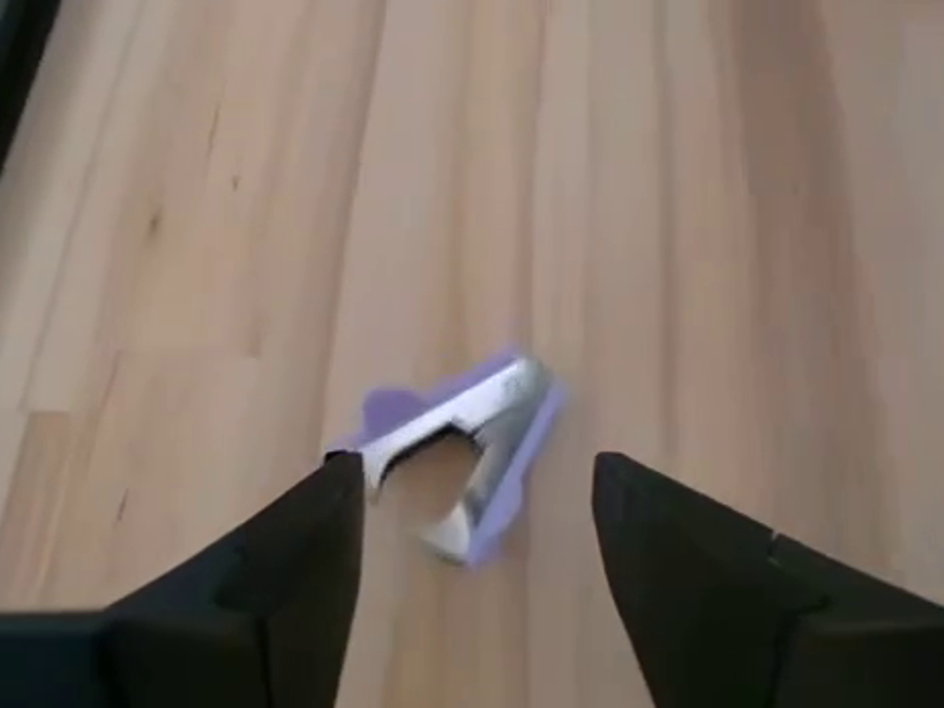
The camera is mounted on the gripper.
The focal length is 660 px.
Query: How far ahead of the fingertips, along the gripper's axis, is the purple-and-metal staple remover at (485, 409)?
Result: 64 millimetres.
